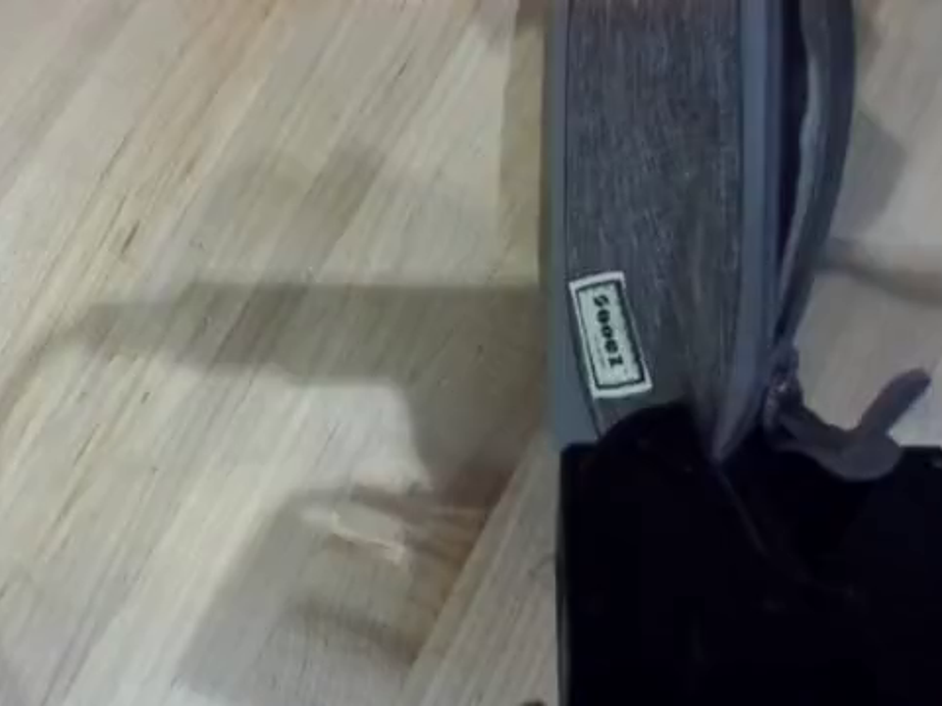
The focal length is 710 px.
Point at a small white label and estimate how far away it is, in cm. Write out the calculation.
Position in the image: (619, 379)
Endpoints: (593, 275), (623, 395)
Apparent size = √((623 − 593)² + (395 − 275)²) = 124 px
True size ≈ 3.4 cm
Depth = focal length × true size / apparent size = 710 × 3.4 / 124 = 19.5 cm
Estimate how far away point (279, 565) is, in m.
0.23
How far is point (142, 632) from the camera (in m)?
0.22
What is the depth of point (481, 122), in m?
0.26
